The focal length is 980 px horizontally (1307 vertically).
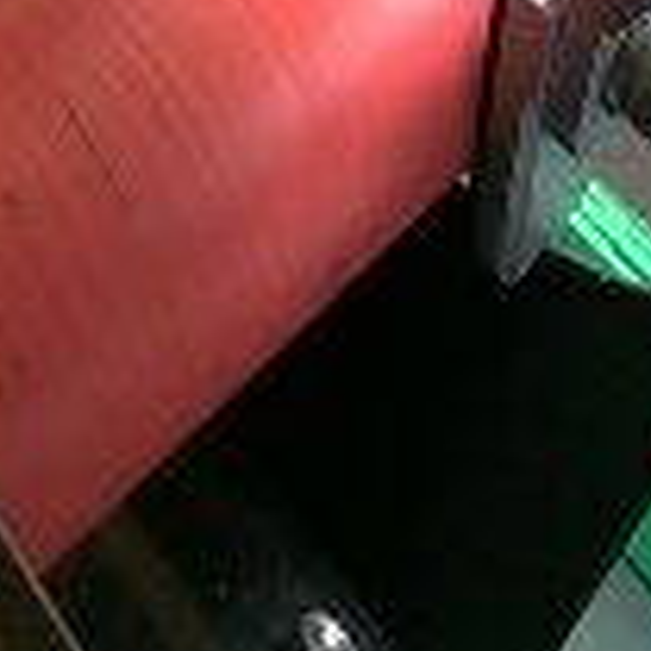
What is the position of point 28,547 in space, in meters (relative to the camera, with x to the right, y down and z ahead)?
(-0.028, 0.016, 0.093)

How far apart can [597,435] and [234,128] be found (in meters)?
0.072

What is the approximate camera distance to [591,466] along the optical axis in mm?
144

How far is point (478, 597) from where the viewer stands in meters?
0.152

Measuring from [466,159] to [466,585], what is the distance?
54 mm

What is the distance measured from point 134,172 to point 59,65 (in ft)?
0.037

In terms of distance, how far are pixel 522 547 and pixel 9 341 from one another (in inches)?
3.47

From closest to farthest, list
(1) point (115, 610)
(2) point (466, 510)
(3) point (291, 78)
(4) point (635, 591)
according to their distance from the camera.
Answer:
(3) point (291, 78) < (1) point (115, 610) < (2) point (466, 510) < (4) point (635, 591)

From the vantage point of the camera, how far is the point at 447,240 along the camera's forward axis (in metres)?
0.153

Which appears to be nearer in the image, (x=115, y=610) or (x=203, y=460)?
(x=115, y=610)

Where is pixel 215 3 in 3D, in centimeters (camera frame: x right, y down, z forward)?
(-1.1, -2.5, 10.0)

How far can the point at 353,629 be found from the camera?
15.5 centimetres

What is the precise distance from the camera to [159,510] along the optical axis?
0.143m

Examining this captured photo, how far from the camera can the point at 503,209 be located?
0.123m

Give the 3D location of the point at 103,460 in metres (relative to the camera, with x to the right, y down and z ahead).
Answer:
(-0.022, 0.010, 0.096)

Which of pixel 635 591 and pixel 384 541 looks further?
pixel 635 591

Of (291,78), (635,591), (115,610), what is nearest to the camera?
(291,78)

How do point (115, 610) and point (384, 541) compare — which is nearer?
point (115, 610)

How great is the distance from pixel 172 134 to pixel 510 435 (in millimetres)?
74

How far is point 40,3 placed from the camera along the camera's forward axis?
99 millimetres

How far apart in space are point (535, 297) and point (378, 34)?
51 millimetres

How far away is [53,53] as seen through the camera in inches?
3.74

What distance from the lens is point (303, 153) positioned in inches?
4.03
